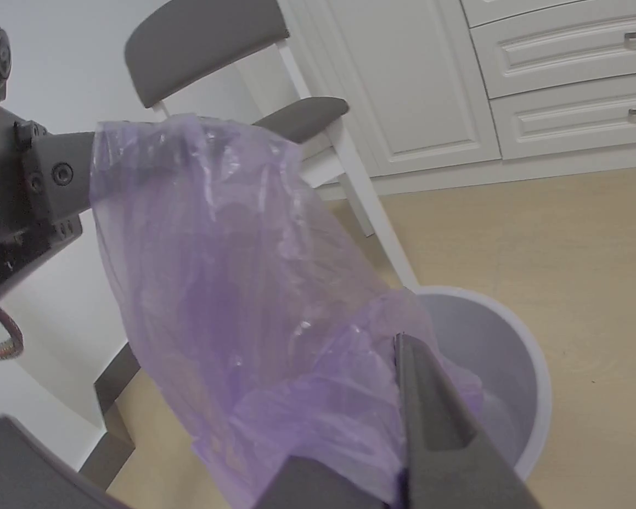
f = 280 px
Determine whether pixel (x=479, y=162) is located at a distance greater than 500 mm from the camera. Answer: Yes
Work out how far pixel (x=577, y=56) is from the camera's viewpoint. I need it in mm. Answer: 337 mm
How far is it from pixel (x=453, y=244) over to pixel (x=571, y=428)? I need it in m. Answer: 0.466 m
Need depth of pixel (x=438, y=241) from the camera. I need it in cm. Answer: 67.9 cm
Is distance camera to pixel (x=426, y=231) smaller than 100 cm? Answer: Yes
